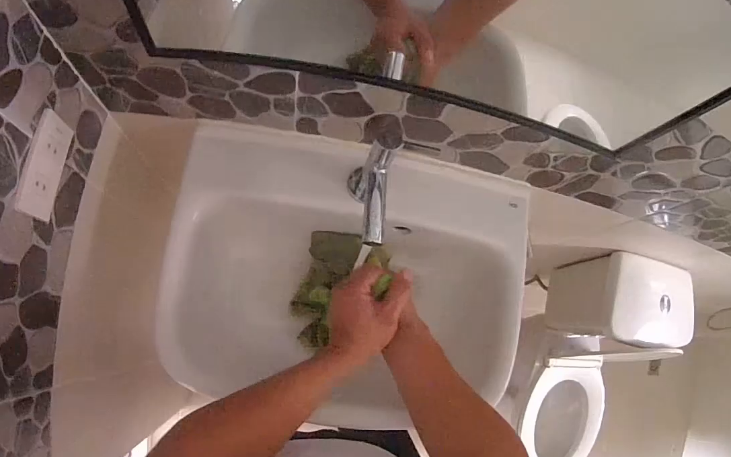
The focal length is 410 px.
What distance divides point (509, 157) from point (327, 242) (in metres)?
0.28

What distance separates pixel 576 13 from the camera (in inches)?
59.22

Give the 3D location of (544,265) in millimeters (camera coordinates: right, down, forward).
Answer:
(599, 114, 1286)

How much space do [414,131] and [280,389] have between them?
34.4cm

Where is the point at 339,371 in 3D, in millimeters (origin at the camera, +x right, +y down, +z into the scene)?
(-28, 160, 446)

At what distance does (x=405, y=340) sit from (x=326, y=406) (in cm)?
12.3

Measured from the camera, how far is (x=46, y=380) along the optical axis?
38.4cm

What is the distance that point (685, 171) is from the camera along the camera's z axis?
0.44m

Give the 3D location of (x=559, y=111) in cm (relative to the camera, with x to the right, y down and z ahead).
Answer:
(67.7, -41.5, 128.8)

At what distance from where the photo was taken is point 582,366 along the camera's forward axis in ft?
3.58

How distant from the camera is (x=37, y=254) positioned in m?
0.38

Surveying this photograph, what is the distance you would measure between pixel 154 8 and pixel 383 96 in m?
0.44

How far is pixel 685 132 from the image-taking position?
1.166 feet

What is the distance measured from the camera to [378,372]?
457 millimetres

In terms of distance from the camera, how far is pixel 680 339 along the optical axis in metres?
0.82

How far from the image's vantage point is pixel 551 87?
5.972 feet
